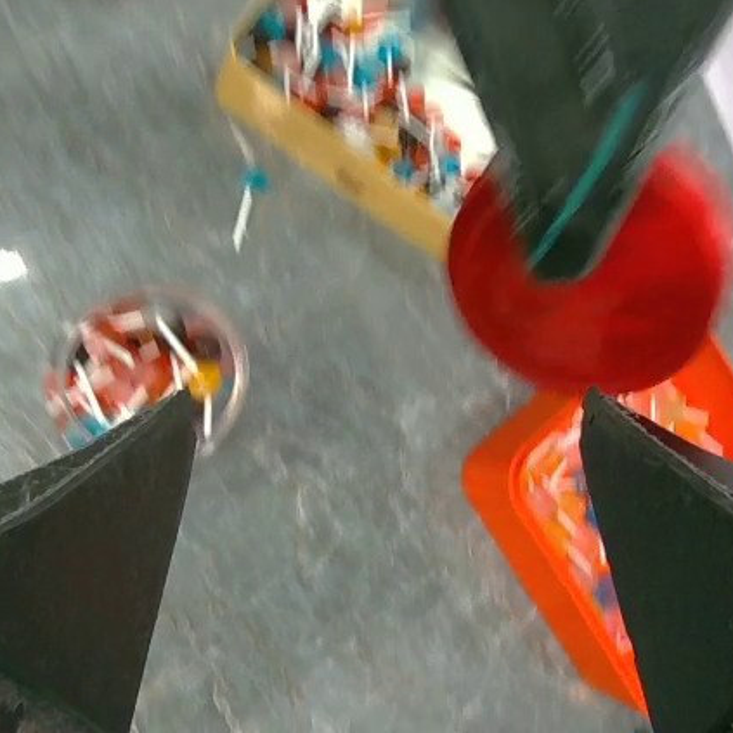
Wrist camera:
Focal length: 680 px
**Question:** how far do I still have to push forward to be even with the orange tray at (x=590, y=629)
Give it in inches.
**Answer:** Looks like 1.2 inches.

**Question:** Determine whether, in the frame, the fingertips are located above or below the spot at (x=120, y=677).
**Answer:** In the frame, the fingertips are above the spot at (x=120, y=677).

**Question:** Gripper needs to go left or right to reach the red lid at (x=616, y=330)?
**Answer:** From what I can see, right.

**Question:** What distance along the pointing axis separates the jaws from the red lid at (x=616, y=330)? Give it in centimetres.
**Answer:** 1.6 centimetres.

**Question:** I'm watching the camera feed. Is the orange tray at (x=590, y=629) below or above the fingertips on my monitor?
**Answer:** The orange tray at (x=590, y=629) appears below the fingertips in the image.

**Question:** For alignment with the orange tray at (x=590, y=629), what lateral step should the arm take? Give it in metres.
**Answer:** Approximately 0.111 metres to the right.

